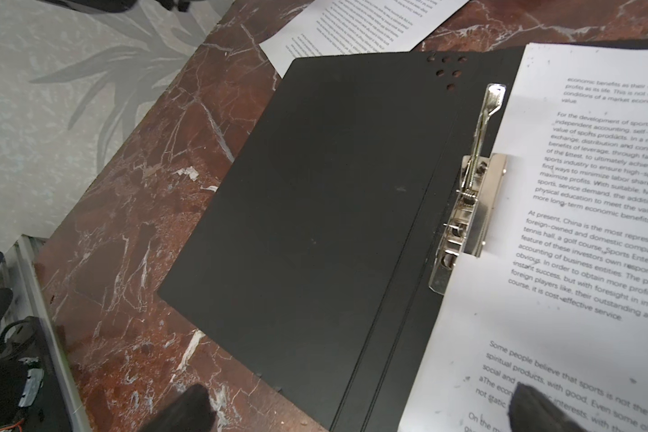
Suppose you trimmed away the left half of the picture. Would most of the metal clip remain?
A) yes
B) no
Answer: A)
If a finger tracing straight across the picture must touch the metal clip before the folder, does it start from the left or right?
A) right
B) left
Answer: A)
